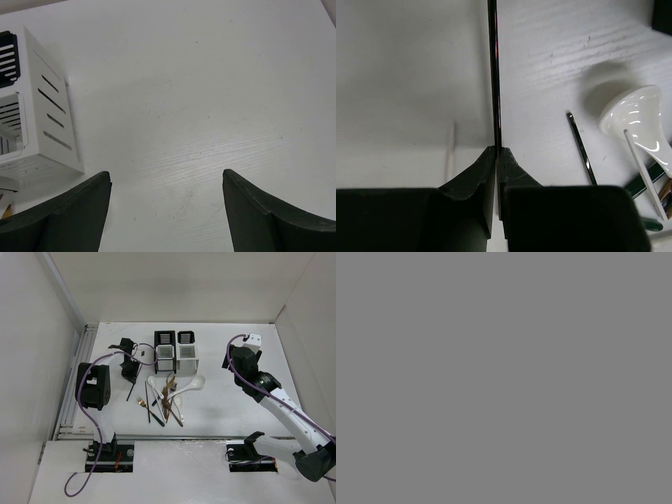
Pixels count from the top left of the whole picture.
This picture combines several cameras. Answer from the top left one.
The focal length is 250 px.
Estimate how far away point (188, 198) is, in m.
0.39
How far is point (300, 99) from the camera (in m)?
0.43
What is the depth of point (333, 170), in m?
0.39
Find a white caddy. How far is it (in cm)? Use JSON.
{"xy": [38, 116], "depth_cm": 30.0}
